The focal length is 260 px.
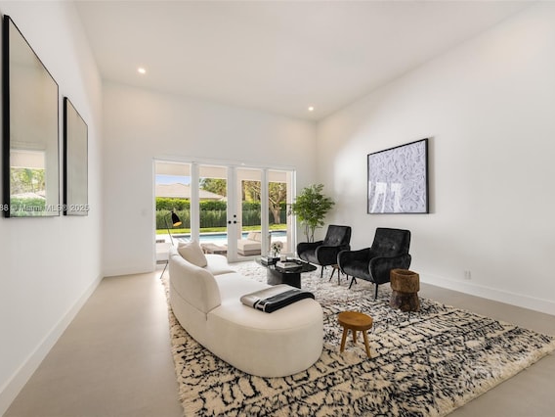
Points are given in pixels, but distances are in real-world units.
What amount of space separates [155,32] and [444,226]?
5001 mm

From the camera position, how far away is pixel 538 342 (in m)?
2.28

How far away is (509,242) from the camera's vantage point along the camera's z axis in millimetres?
3290

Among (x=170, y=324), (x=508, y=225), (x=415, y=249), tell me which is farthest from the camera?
(x=415, y=249)

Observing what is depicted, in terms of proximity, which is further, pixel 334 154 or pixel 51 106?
pixel 334 154

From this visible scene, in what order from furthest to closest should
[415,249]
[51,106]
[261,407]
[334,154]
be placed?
1. [334,154]
2. [415,249]
3. [51,106]
4. [261,407]

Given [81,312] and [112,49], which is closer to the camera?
[81,312]

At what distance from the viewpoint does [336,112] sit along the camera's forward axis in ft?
20.4

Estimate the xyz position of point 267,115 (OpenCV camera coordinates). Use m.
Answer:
(-0.25, -2.25, 6.30)

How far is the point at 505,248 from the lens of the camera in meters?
3.32

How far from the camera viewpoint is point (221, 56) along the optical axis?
4.02 meters

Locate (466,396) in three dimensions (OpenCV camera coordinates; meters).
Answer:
(1.19, 1.19, 1.63)

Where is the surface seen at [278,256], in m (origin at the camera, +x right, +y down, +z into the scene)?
(0.02, 0.74, 3.92)

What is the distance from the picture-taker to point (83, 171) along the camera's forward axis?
10.7 feet

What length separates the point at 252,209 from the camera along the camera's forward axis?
6.20 m

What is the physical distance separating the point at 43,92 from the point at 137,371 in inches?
91.2

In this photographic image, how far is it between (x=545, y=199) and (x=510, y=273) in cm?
98

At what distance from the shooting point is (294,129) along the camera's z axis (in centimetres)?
665

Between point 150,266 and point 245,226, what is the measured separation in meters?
2.15

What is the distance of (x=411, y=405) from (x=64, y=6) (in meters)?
4.61

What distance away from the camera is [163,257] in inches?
211

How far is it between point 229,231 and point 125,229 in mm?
2057

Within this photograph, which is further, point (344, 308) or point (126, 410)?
point (344, 308)
